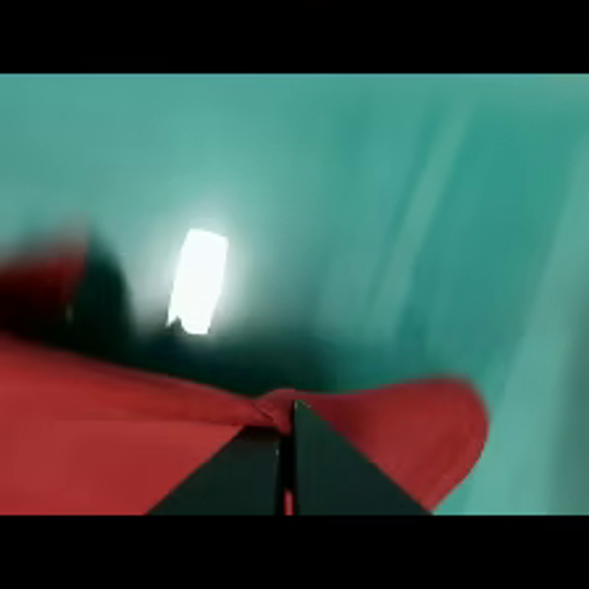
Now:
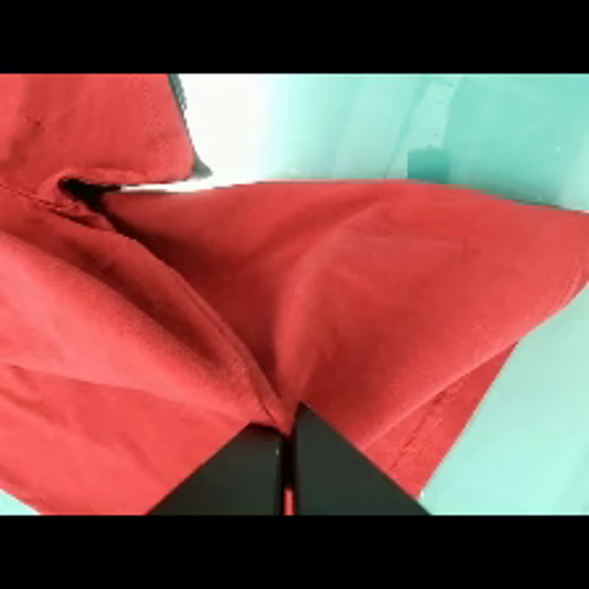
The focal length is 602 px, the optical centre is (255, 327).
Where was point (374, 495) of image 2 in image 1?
on the gripper
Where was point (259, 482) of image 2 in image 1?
on the gripper
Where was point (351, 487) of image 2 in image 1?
on the gripper
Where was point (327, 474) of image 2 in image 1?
on the gripper
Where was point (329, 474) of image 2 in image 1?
on the gripper
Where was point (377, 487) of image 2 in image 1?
on the gripper
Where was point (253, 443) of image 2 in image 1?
on the gripper
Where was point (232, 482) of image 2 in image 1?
on the gripper
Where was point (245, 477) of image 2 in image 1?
on the gripper
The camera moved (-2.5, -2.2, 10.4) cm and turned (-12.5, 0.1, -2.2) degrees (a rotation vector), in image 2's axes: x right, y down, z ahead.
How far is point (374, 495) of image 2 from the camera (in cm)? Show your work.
Match in image 1: it moves with the camera, so can't triangulate
Estimated depth ≈ 10.9 cm
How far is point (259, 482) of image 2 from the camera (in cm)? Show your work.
Match in image 1: it moves with the camera, so can't triangulate
Estimated depth ≈ 11.5 cm
